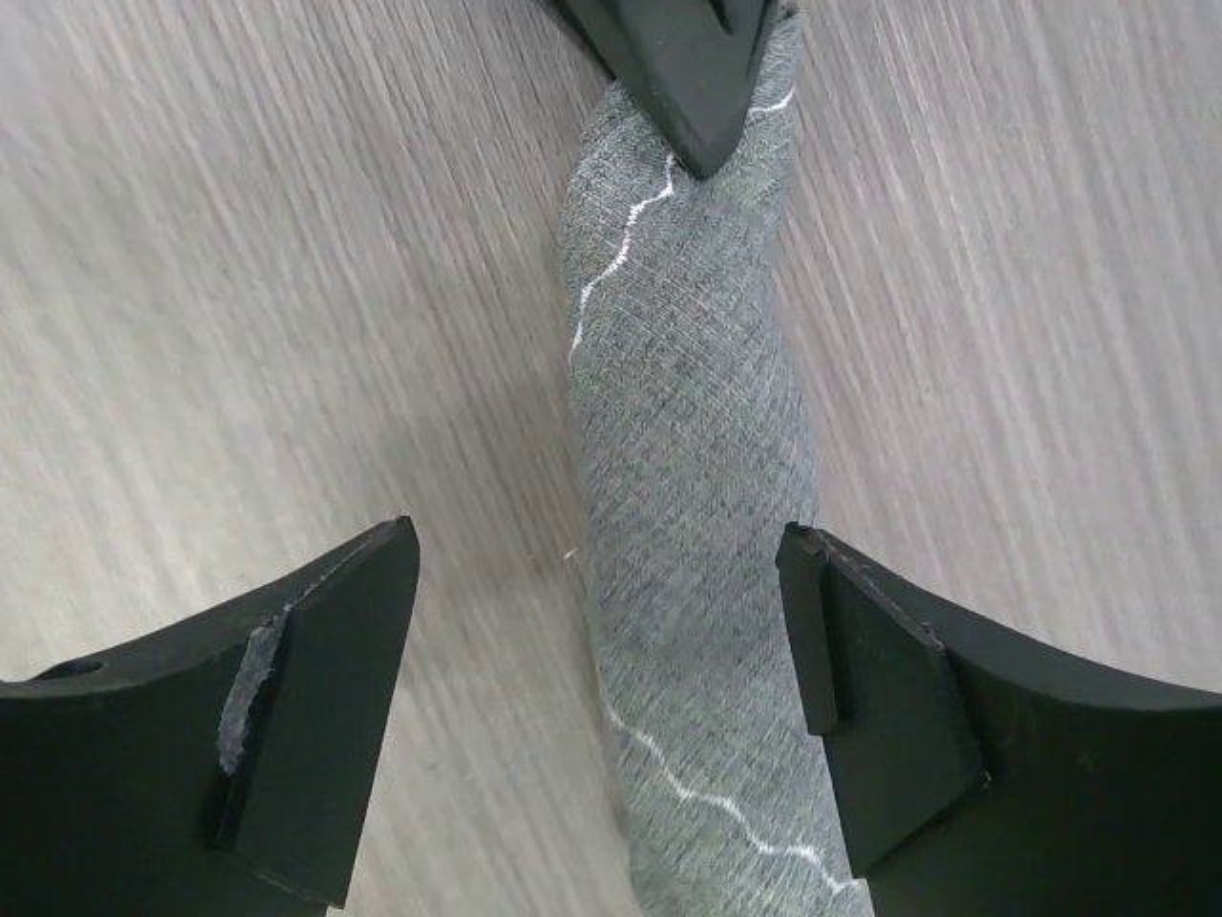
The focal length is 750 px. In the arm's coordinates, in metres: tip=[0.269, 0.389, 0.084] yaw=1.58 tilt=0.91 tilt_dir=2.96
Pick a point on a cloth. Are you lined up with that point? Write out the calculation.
Cloth: at (697, 457)
Where the gripper would land if it went straight down: (548, 523)
Offset right in the image ≈ 0.031 m
Offset up in the image ≈ 0.019 m
Image right, in the arm's axes = (cos(yaw), sin(yaw)) = (cos(1.58), sin(1.58)) = (-0.009, 1.000)
Image up, in the arm's axes = (-sin(yaw), cos(yaw)) = (-1.000, -0.009)
Move = offset right × image right + offset up × image up = 0.031 × (-0.009, 1.000) + 0.019 × (-1.000, -0.009) = (-0.019, 0.031) m
Target = tip + move = (0.269, 0.389) + (-0.019, 0.031) = (0.250, 0.420) m
Distance to move = √((-0.019)² + 0.031²) = 0.036 m
Lined up (within 0.02 m)? 0.036 ≥ 0.02, so no
